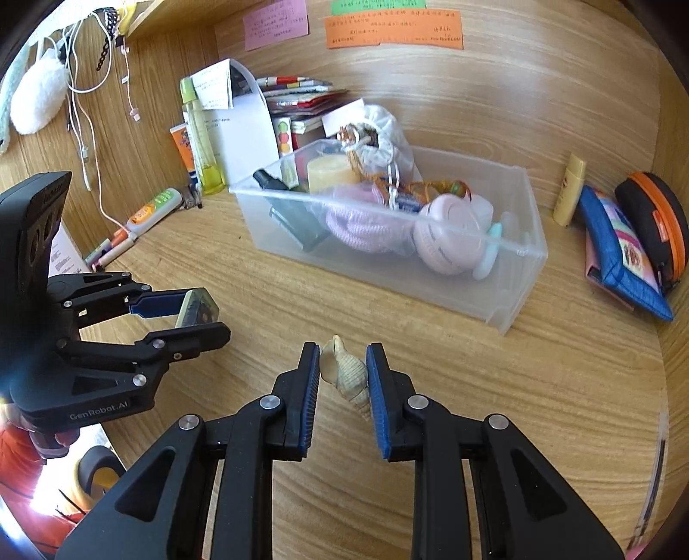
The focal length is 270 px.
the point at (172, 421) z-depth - 6 in.
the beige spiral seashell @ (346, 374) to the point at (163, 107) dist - 21 in.
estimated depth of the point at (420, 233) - 6 in.
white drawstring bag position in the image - (383, 129)
